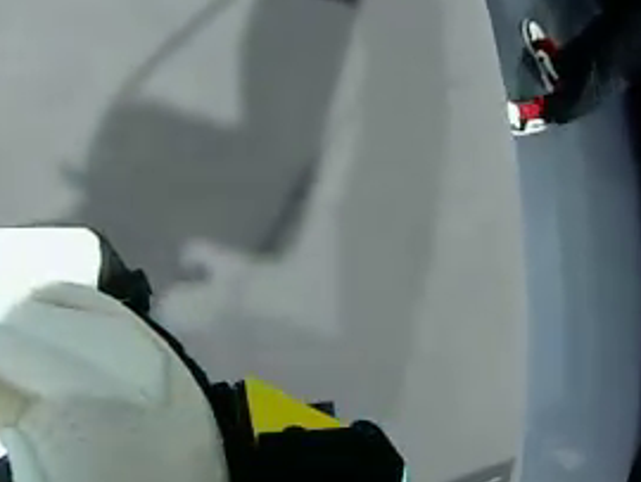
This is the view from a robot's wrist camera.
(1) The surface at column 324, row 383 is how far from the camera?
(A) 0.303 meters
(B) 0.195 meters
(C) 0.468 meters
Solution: C
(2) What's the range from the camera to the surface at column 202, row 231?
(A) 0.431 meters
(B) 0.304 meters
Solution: A
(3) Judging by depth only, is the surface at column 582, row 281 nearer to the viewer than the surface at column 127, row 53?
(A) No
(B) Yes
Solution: A
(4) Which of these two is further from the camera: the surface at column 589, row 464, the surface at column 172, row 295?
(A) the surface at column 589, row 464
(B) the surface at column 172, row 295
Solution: A
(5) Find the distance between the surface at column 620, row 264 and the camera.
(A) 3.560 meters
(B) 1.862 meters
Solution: B
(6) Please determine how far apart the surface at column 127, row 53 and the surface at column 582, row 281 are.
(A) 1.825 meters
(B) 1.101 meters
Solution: A
